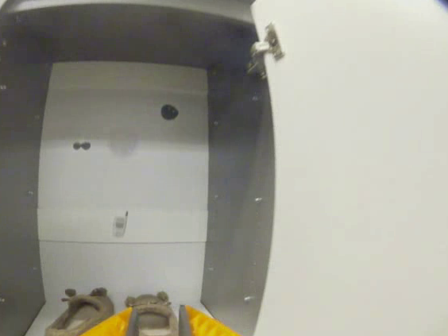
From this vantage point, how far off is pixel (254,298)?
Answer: 32.1 centimetres
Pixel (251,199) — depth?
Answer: 37.6 centimetres
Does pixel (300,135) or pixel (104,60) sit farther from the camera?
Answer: pixel (104,60)
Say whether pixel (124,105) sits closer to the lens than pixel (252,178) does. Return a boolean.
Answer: false
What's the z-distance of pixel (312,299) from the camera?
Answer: 21.4 centimetres
